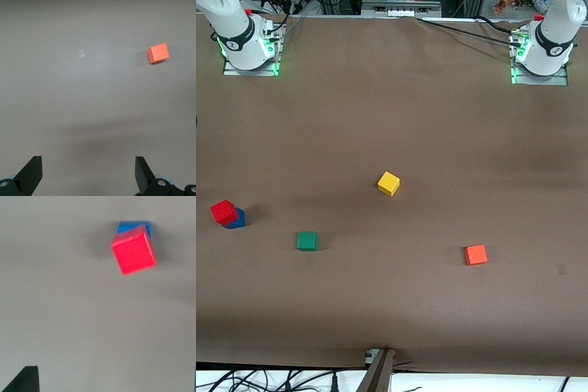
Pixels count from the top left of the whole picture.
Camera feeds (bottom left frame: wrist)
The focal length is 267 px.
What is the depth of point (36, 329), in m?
0.52
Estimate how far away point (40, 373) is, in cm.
55.7
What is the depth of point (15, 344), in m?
0.53
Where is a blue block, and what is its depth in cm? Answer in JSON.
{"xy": [125, 227], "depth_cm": 40.3}
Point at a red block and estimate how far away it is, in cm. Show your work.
Pixel: (133, 250)
Endpoints: (115, 257), (151, 244)
Size in pixels = sqrt((151 - 115)^2 + (257 - 244)^2) = 38 px
True size ≈ 5.3 cm
Depth = focal length * true size / size in pixels = 267 * 5.3 / 38 = 37.2 cm
